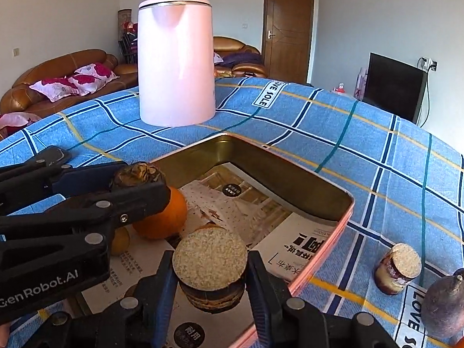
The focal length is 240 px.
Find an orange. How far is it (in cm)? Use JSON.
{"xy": [168, 222], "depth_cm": 17.6}
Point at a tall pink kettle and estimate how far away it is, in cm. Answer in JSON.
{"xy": [175, 27], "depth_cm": 27.8}
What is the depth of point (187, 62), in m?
0.319
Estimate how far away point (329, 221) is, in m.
0.188
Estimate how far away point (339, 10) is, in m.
2.103
